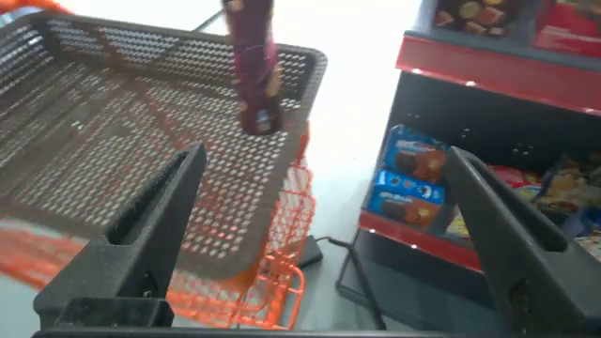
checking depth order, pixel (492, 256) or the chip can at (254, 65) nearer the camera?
Pixel (492, 256), by the look of it.
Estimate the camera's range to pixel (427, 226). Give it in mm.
The camera is 608 millimetres from pixel (427, 226).
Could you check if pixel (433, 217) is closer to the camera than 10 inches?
no
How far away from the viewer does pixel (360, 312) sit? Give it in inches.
Close to 33.6 inches.
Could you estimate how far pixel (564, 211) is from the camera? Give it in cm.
Approximately 52.0 centimetres.
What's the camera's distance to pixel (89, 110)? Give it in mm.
I'd say 480 millimetres.
